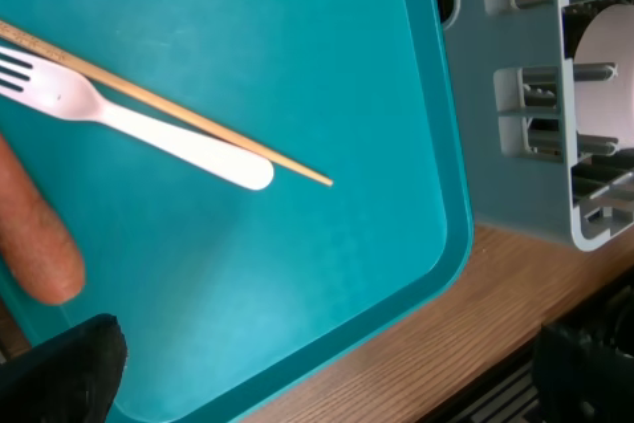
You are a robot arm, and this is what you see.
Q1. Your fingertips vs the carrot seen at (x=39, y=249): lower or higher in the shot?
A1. Lower.

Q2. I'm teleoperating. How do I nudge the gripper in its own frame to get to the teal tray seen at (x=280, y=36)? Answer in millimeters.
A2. 31 to the left; 38 up; 209 forward

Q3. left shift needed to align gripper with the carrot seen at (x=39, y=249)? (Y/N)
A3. Y.

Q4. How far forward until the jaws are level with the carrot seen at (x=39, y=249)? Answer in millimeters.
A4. 99

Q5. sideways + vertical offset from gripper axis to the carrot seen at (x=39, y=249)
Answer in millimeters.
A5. 139 to the left; 46 down

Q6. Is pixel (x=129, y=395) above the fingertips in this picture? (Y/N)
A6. N.

